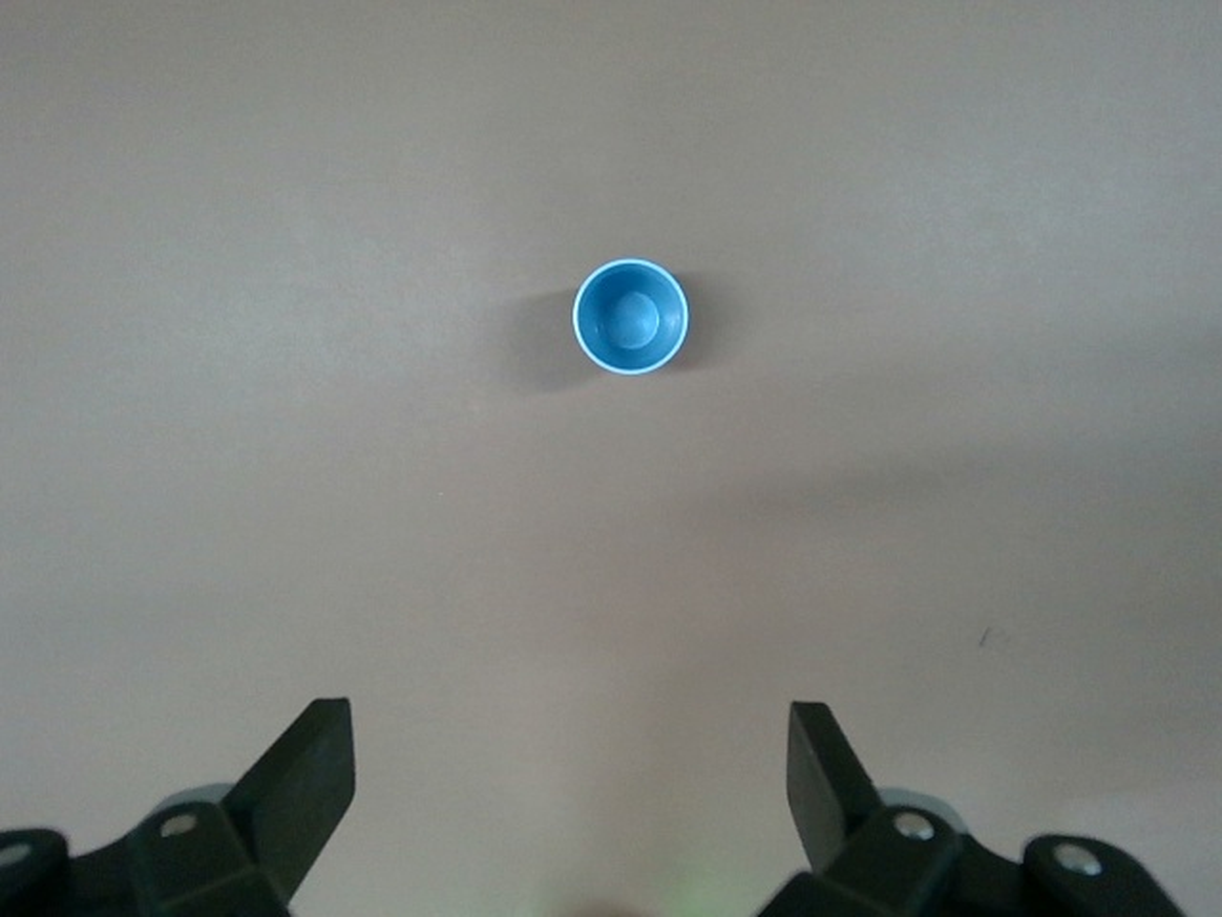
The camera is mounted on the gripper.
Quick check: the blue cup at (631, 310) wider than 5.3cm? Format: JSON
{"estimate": true}
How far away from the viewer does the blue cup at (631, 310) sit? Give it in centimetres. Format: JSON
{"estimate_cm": 58.0}
